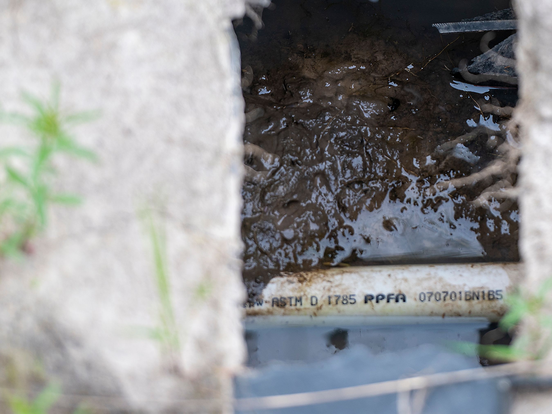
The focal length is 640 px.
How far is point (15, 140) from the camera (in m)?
0.551
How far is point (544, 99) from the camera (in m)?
0.585
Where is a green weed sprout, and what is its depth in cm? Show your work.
Location: (162, 288)
Opposite edges: (150, 210), (173, 365)
Apparent size = √((173 − 150)² + (365 − 210)²) = 157 px
Real size ≈ 13.0 cm
Distance from the camera = focal length × real size ÷ apparent size = 640 × 13.0 ÷ 157 = 53.0 cm
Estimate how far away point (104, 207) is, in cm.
54.3
